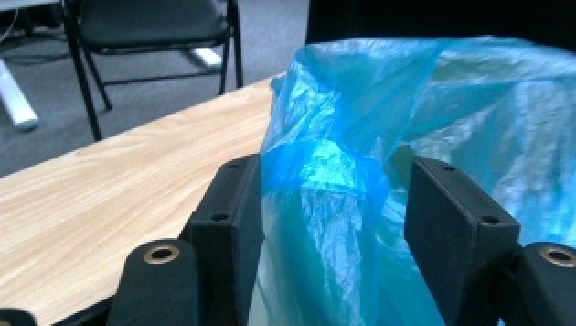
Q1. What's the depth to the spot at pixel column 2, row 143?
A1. 130.5 centimetres

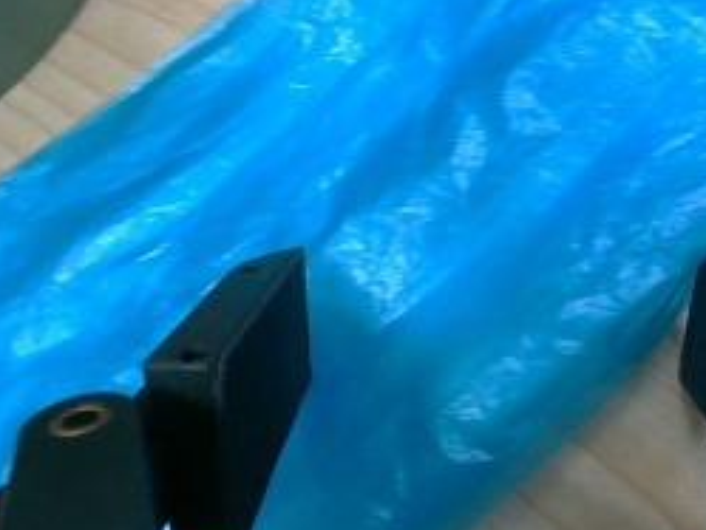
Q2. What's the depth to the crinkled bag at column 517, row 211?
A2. 9.6 centimetres

